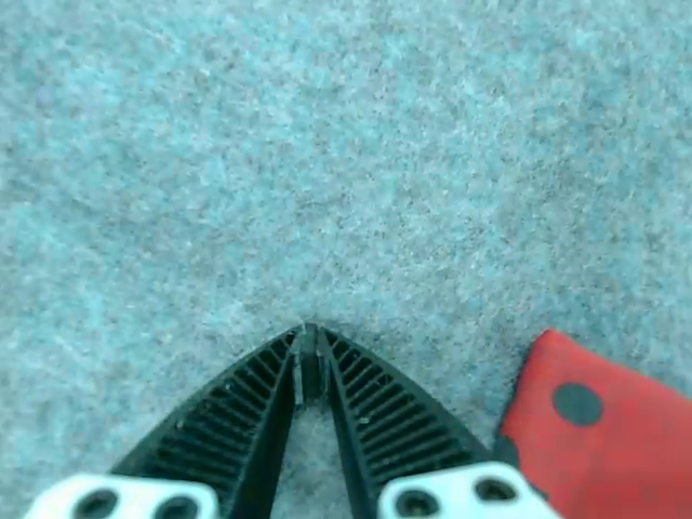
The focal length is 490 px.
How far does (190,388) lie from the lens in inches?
4.67

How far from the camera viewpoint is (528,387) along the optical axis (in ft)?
0.392

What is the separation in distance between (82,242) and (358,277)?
2.60 inches

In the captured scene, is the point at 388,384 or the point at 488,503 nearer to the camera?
the point at 488,503

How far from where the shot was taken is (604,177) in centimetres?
13.3

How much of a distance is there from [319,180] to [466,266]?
0.044m

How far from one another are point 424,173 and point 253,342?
0.061 meters

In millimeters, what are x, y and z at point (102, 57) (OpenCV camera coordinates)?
(-55, -46, 117)

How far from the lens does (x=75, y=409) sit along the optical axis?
115mm

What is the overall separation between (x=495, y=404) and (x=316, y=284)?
0.184 feet

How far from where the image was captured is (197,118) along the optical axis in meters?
0.119

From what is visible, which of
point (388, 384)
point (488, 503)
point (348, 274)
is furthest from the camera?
point (348, 274)

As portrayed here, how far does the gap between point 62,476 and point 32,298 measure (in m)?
0.042

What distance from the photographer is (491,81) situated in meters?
0.129

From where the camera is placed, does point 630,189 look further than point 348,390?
Yes

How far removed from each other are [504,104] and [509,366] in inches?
2.69

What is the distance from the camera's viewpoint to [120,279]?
117 mm

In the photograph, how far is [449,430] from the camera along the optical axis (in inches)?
3.45

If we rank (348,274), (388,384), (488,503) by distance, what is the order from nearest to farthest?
1. (488,503)
2. (388,384)
3. (348,274)

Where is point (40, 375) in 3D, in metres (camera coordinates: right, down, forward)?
(-0.068, 0.028, 0.114)

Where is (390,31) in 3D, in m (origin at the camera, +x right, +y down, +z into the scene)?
(0.014, -0.057, 0.126)

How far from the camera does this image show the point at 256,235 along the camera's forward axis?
12.1 centimetres
